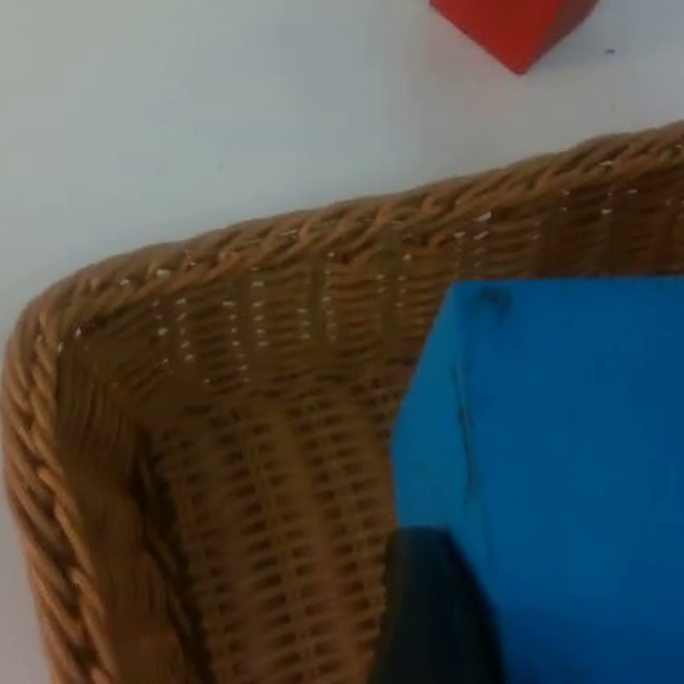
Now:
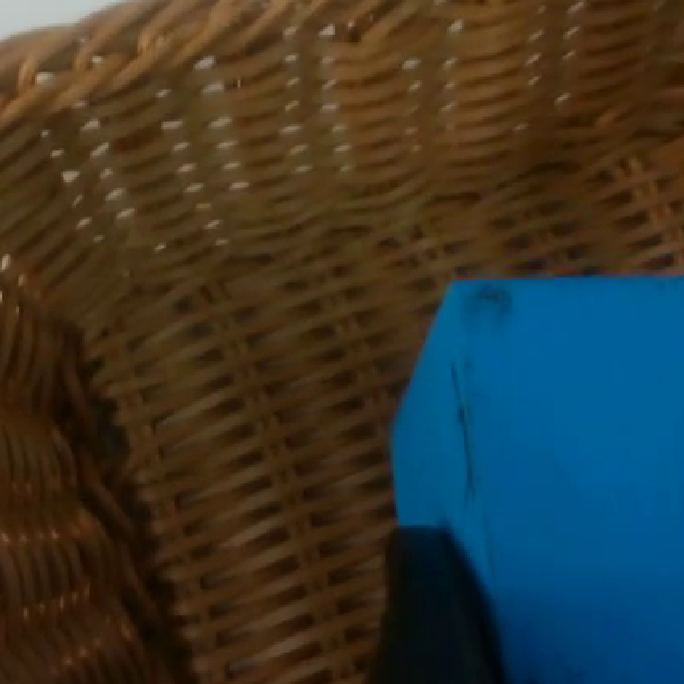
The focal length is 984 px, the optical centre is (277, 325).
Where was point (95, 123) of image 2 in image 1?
[183, 300]
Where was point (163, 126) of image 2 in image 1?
[224, 303]
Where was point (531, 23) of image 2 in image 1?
[452, 257]
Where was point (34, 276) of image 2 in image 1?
[130, 395]
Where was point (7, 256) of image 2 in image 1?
[116, 382]
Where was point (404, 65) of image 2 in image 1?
[376, 277]
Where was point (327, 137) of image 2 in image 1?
[322, 318]
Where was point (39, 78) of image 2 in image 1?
[159, 272]
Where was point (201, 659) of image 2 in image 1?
[218, 660]
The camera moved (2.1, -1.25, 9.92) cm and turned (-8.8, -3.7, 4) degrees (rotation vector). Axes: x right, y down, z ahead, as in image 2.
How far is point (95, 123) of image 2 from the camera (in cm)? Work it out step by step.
Same point in image 1: (183, 300)
Lens distortion: small
Without the rotation = (183, 300) rotated by (8.8, 3.7, -4) degrees = (239, 152)
Parallax in x = 239 - 95 = 144 px
Pixels from centre = 239 - 277 = -38 px
Depth = (focal length · move right - pixels from centre · move ahead) / parallax = (984 · 2.1 - (-38) · 9.92) / 144 = (2066.4 - (-376.96)) / 144 = 2443.36 / 144 = 17.0 cm
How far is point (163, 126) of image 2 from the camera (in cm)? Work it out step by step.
Same point in image 1: (224, 303)
Lens distortion: small
Without the rotation = (224, 303) rotated by (8.8, 3.7, -4) degrees = (281, 152)
Parallax in x = 281 - 163 = 118 px
Pixels from centre = 281 - 277 = 4 px
Depth = (focal length · move right - pixels from centre · move ahead) / parallax = (984 · 2.1 - 4 · 9.92) / 118 = (2066.4 - 39.68) / 118 = 2026.72 / 118 = 17.2 cm
